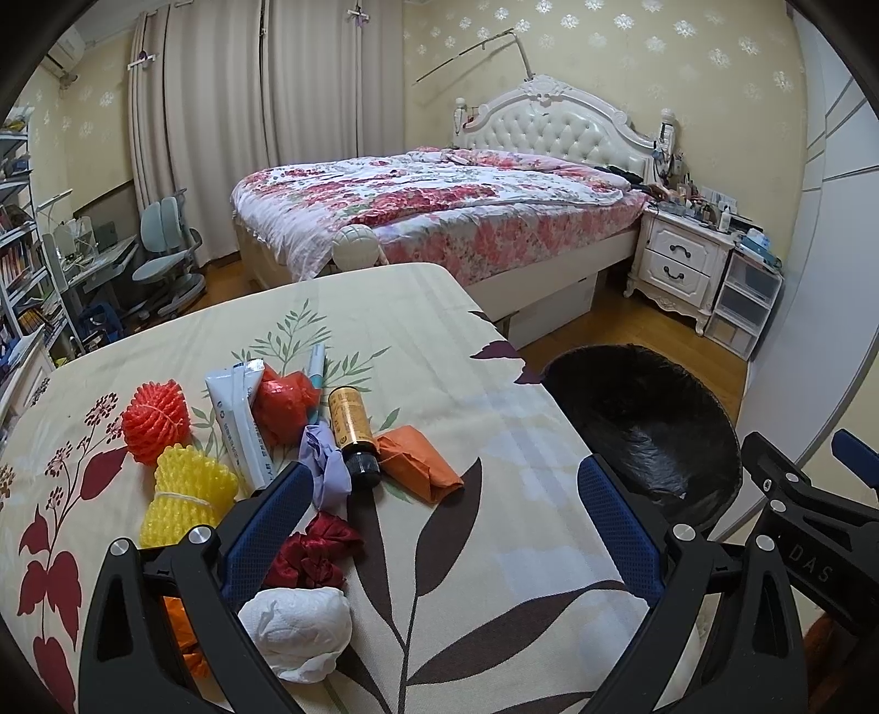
breadth of the orange wrapper at (410, 459) = 3 cm
the orange wrapper at (410, 459) end-to-end length = 5 cm
camera-to-orange wrapper at (410, 459) distance = 18 cm
